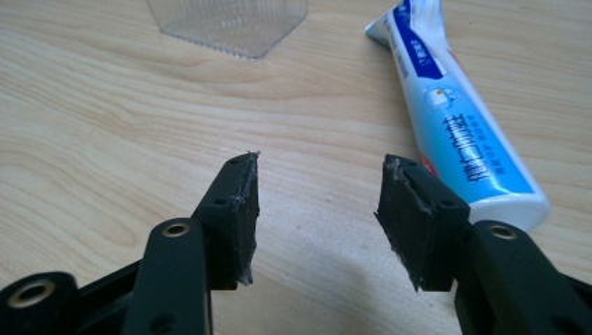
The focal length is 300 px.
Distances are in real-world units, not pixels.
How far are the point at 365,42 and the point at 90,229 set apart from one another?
21.0cm

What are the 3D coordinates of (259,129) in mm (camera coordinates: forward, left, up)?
(176, 21, 22)

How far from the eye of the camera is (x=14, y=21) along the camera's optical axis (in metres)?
0.268

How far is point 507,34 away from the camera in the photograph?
0.745 feet

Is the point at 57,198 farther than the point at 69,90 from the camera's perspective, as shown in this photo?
No

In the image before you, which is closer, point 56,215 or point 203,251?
point 203,251

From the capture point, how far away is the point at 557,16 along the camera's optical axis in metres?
0.240

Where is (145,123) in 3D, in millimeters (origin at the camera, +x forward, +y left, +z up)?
(183, 91, 27)

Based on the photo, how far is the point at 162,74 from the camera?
212mm

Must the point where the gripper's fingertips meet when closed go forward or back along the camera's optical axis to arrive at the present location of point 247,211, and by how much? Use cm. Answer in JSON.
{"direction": "back", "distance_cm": 2.9}

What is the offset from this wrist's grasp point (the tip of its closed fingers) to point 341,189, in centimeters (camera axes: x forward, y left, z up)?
(3.8, -1.4, -0.4)

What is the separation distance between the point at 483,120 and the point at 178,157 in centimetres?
14.8

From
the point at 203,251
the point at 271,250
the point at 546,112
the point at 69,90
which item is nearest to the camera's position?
the point at 203,251

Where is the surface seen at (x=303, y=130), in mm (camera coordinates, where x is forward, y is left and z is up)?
(175, -5, 21)

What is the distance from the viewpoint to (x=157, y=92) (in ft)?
0.657

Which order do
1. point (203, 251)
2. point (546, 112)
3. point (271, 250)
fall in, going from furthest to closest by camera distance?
point (546, 112)
point (271, 250)
point (203, 251)

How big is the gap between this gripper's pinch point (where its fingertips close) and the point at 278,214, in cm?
3.8

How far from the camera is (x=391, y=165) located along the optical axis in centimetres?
9.4

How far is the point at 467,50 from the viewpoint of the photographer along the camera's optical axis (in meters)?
0.216

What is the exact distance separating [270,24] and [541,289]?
20.6 centimetres

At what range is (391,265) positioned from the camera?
0.416 feet

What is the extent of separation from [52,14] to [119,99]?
0.160 meters

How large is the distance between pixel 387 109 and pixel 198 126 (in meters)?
0.113

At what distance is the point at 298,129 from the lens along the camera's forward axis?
17.5 centimetres

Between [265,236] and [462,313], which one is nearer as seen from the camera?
[462,313]

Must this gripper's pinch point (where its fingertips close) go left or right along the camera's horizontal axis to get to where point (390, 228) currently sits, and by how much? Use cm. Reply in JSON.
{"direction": "right", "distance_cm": 2.0}

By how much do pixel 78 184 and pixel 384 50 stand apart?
0.689 ft
